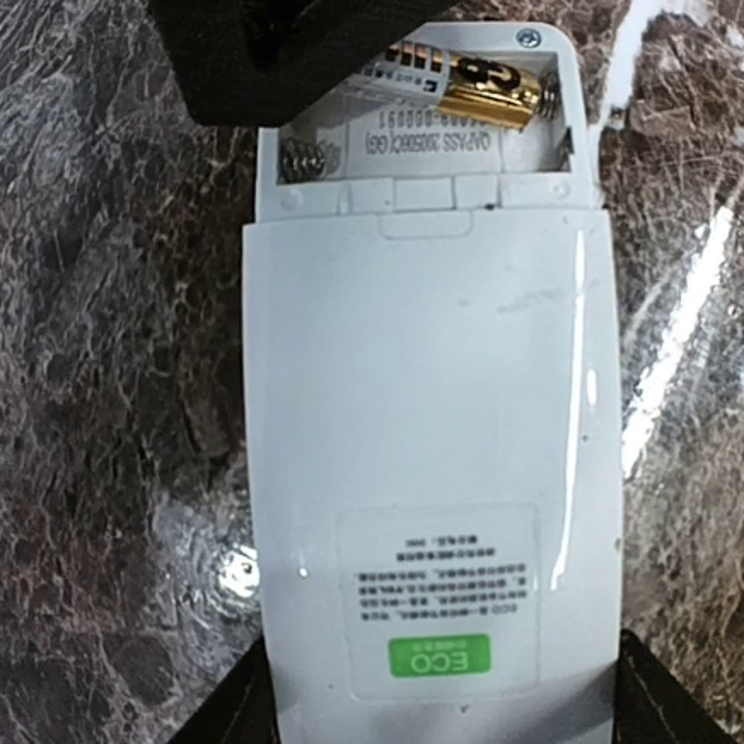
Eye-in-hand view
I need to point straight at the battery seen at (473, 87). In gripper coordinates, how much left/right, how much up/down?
4 millimeters to the right; 91 millimeters up

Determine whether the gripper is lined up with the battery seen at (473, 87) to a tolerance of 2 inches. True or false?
False

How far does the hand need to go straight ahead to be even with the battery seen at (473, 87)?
33 millimeters

